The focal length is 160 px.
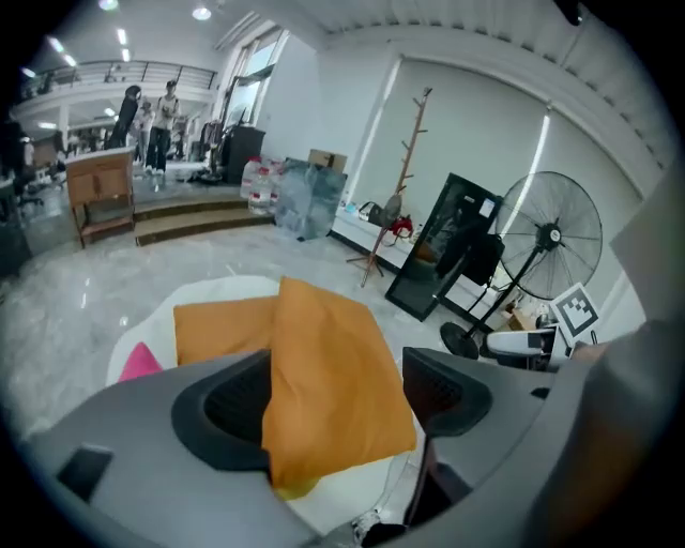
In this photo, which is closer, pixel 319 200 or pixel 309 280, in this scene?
pixel 309 280

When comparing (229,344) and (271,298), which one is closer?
(229,344)

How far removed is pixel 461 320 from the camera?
4.780 ft

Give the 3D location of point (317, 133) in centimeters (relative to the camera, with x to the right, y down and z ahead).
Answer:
(-33.2, -185.9, 181.8)

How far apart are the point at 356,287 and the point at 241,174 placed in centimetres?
239.7

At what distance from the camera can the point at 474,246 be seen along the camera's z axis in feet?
2.953

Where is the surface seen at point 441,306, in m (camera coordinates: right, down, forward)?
(1.078, 0.411, 1.558)

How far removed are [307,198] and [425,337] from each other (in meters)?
1.631

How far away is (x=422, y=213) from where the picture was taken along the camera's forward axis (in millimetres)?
1621

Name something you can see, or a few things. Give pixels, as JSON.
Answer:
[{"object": "orange pillow", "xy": [321, 333]}]

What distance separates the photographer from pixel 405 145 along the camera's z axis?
1.031m

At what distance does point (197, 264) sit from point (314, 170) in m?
1.282

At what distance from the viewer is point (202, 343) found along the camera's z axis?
0.310m

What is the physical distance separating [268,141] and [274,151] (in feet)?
1.101

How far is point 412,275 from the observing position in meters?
1.185

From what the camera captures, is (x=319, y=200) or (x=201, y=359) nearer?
(x=201, y=359)

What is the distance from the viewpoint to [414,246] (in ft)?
3.678

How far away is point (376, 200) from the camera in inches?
73.49
